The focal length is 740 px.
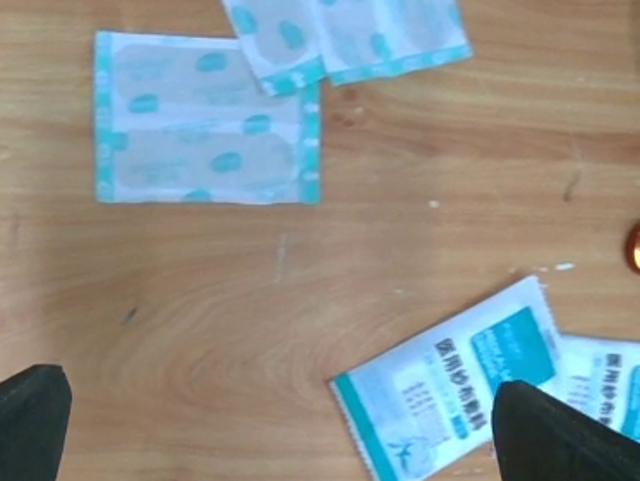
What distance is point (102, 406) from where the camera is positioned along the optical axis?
0.927ft

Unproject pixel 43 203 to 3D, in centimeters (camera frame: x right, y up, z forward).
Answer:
(-10.4, 1.4, 27.5)

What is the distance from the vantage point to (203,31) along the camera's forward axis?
291 millimetres

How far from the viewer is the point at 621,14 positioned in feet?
1.133

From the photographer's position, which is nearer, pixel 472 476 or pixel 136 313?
pixel 136 313

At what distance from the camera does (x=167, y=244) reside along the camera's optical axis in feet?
0.947

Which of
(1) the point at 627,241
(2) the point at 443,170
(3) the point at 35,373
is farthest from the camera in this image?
(1) the point at 627,241

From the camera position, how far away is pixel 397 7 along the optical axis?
30.9 cm

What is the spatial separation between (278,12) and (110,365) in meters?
0.152

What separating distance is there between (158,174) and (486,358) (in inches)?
6.25

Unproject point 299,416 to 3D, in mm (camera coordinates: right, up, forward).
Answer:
(-9, -74, 306)

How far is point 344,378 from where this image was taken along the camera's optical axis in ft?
1.016

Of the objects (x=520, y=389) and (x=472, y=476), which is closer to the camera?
(x=520, y=389)

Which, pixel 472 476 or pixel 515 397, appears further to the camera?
pixel 472 476

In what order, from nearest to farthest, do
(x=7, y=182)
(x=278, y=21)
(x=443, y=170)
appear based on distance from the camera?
(x=7, y=182) < (x=278, y=21) < (x=443, y=170)

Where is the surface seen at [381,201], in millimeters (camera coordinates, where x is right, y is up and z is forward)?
(25, 16, 314)

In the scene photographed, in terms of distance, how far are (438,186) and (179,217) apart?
11.1 centimetres

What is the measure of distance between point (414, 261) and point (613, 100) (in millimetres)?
120

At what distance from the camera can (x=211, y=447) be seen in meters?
0.295

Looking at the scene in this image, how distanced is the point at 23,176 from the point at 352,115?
13.2 centimetres

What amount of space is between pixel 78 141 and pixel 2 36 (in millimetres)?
45

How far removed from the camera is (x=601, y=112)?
0.344m

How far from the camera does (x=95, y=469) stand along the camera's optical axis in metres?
0.282
